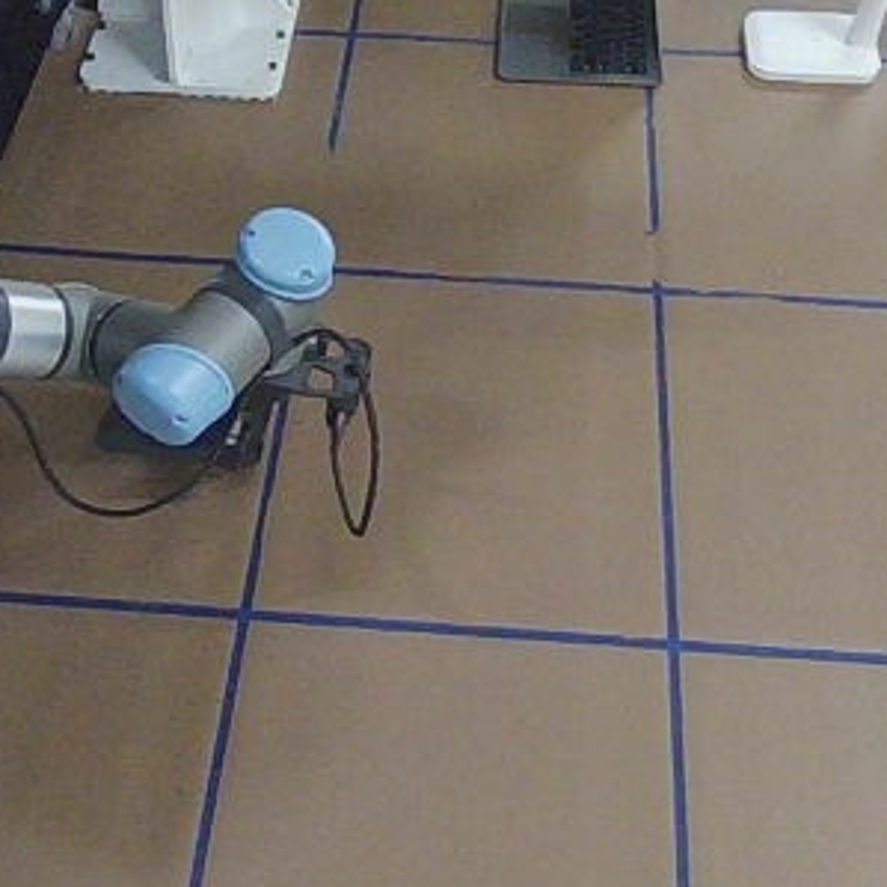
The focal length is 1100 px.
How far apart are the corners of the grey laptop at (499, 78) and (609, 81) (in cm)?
14.5
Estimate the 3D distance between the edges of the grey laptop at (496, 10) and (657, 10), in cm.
22.0
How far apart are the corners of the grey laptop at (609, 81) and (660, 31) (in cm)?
11.6
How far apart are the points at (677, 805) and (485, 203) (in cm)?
68.5
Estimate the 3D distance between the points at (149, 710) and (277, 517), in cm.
20.9
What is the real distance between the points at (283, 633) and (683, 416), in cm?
46.0
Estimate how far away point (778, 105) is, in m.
1.407
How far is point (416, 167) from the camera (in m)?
1.346
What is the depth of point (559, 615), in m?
1.022
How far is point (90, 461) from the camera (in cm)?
111.8
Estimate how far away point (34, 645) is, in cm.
100.7
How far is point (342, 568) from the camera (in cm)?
104.9
